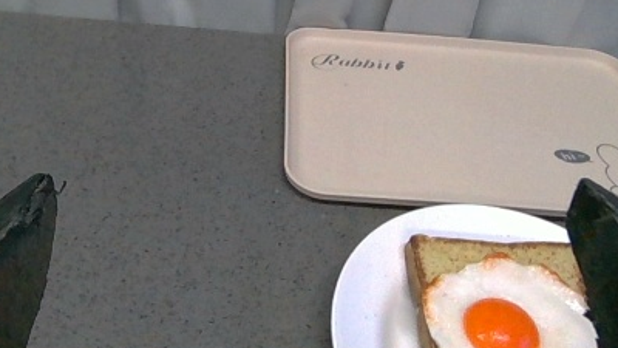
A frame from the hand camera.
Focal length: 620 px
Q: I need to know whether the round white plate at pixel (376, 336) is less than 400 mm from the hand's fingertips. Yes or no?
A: yes
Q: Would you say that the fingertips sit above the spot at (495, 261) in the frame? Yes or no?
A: yes
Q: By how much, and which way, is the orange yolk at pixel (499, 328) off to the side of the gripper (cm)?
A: 13.5 cm right
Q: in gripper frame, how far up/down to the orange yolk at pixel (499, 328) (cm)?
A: 23.5 cm down
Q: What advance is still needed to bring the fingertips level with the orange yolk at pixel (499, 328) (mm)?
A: 158 mm
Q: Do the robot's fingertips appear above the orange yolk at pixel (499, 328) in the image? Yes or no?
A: yes
